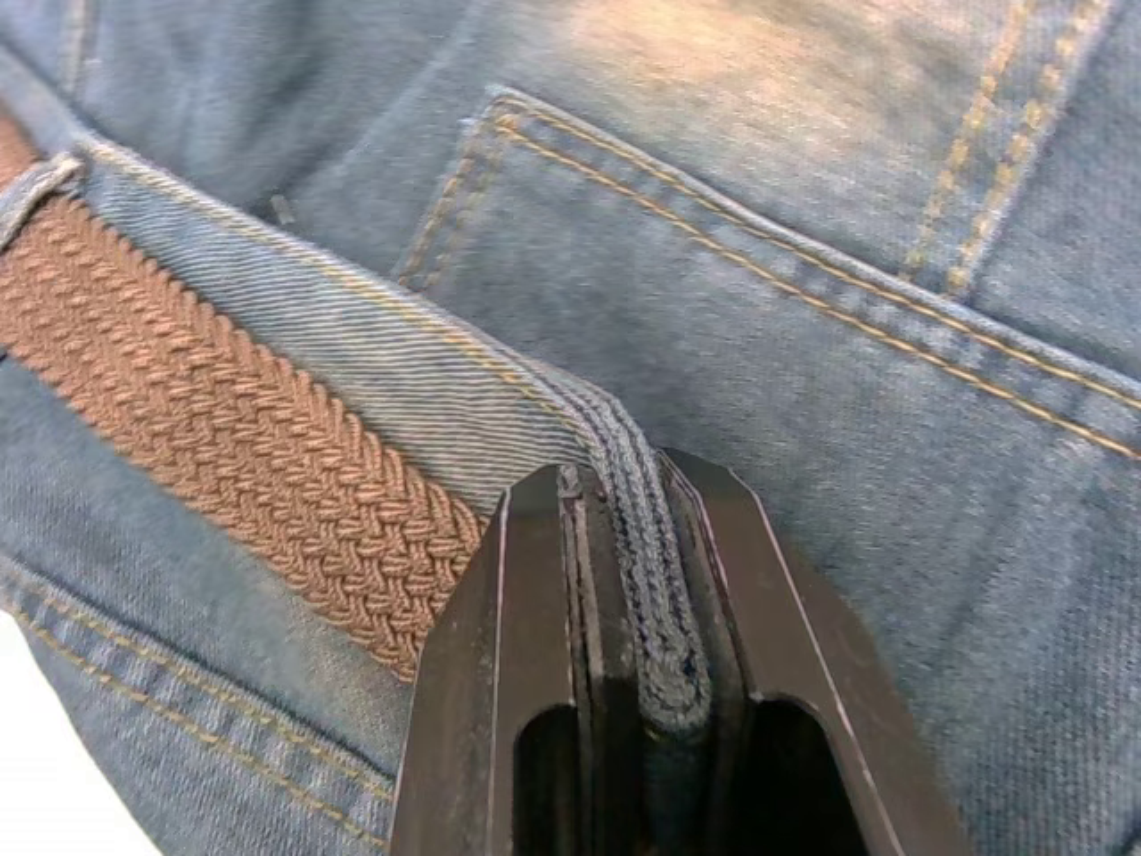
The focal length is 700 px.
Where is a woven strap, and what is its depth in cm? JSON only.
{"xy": [227, 427], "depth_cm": 11.1}
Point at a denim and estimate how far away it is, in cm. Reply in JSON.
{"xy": [826, 232], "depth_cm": 10.9}
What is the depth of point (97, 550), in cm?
11.8
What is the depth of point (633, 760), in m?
0.059
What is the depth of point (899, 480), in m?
0.094
